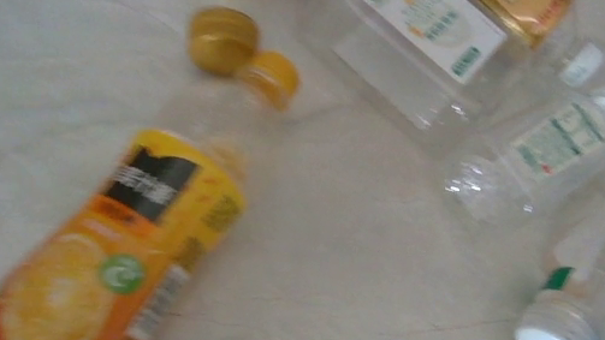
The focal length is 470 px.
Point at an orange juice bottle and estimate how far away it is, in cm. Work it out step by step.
Location: (108, 268)
Edge pixels: (93, 196), (183, 283)
Apparent size = √((183 - 93)² + (283 - 196)²) = 125 px
Real size ≈ 5.1 cm
Depth = focal length · real size / apparent size = 470 · 5.1 / 125 = 19.2 cm
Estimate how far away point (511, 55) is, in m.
0.298
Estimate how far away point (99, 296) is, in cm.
17.6
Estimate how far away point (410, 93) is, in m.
0.295
